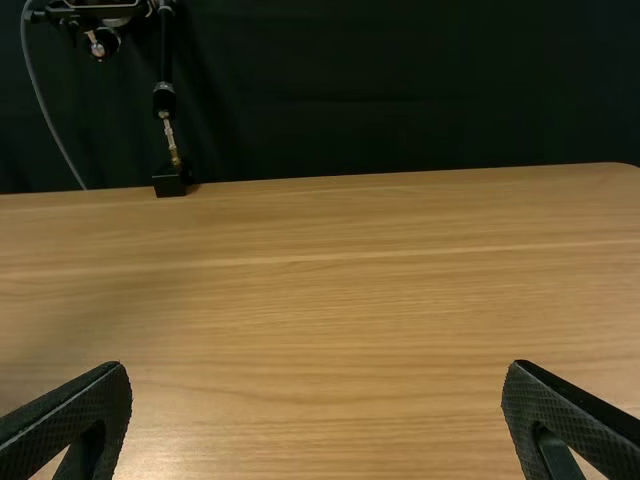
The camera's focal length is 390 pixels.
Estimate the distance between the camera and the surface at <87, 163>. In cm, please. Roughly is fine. 72 centimetres
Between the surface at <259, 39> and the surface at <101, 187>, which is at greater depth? the surface at <101, 187>
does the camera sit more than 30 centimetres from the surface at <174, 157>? yes
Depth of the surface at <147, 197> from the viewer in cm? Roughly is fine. 58 centimetres
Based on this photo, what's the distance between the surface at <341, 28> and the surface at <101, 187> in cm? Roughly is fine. 53 centimetres
